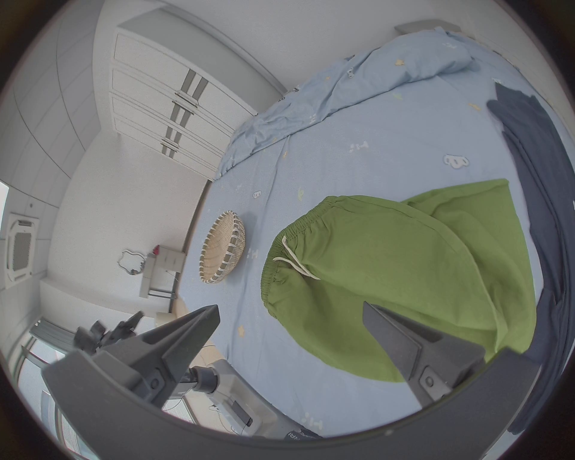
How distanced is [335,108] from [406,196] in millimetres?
418

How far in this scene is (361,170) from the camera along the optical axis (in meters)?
0.32

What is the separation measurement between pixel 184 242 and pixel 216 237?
2963 mm

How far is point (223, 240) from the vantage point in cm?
65.0

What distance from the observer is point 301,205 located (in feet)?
1.35

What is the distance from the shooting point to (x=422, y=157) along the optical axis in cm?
22.9

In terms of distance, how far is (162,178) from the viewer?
7.002 feet

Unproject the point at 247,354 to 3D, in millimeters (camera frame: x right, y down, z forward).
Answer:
(-112, 347, 357)

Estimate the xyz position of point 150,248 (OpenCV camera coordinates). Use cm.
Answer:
(-251.4, 33.9, 226.6)

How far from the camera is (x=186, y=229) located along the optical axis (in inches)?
107.12

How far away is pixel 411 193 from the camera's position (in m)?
0.23

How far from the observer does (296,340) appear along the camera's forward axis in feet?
0.78

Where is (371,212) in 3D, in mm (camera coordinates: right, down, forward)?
(150, -32, 254)

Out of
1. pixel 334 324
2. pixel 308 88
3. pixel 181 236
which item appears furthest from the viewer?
pixel 181 236

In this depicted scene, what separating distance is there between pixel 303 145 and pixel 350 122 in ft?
0.59

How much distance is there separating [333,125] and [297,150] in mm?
152

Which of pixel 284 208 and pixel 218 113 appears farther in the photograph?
pixel 218 113

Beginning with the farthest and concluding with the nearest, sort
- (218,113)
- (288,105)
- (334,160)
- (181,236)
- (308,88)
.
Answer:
(181,236) → (218,113) → (288,105) → (308,88) → (334,160)

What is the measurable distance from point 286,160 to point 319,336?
0.55m

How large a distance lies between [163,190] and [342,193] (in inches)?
120.13

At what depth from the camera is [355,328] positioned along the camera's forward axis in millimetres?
214

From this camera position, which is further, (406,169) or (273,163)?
(273,163)

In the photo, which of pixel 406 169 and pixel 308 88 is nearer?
pixel 406 169
